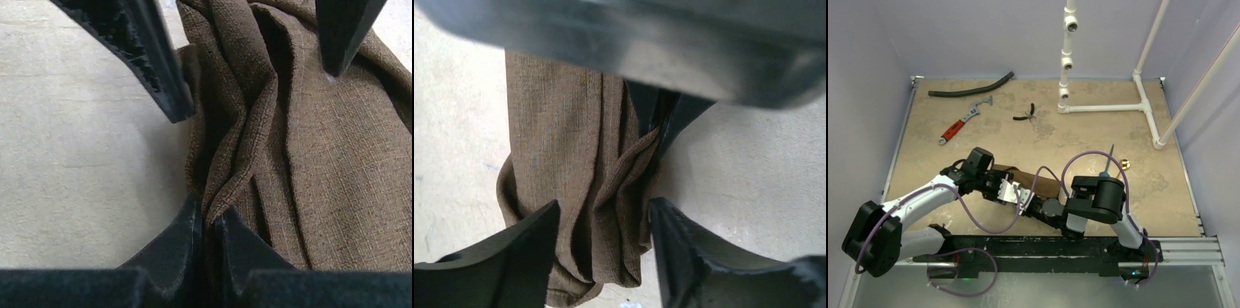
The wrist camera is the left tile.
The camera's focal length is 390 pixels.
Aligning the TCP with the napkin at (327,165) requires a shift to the right.
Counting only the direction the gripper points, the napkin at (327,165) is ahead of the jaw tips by nineteen millimetres.
